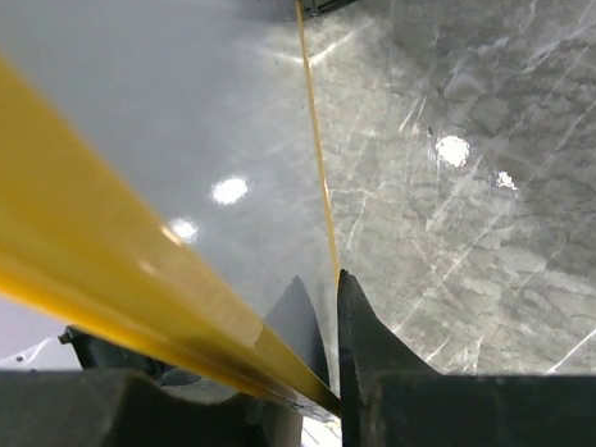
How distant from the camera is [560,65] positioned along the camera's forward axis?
22.4cm

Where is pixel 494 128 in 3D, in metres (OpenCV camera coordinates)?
(0.104, -0.051, 0.259)

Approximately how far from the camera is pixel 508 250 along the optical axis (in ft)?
0.875

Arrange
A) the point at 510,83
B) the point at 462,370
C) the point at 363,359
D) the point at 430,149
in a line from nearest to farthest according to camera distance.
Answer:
1. the point at 363,359
2. the point at 510,83
3. the point at 430,149
4. the point at 462,370

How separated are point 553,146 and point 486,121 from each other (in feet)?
0.129

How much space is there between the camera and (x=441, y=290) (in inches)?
12.25

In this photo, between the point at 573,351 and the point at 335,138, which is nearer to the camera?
the point at 573,351

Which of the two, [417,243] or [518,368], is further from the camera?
[417,243]

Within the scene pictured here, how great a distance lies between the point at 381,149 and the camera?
1.067 ft

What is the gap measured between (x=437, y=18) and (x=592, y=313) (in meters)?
0.176

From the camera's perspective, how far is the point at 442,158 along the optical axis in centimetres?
28.9

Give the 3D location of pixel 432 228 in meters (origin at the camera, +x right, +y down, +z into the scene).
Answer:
(0.083, 0.003, 0.306)

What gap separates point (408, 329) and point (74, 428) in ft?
1.076

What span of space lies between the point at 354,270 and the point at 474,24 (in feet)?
0.623

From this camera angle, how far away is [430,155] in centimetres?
29.5

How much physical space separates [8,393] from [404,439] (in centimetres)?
2.6

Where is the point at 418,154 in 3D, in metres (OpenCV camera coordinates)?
(0.074, -0.042, 0.302)

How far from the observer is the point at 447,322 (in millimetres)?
312

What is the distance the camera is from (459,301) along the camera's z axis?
0.302 metres

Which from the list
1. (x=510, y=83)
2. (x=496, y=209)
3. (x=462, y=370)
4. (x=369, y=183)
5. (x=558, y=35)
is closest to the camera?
(x=558, y=35)

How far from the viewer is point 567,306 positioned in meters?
0.247

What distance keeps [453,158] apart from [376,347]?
0.219 metres
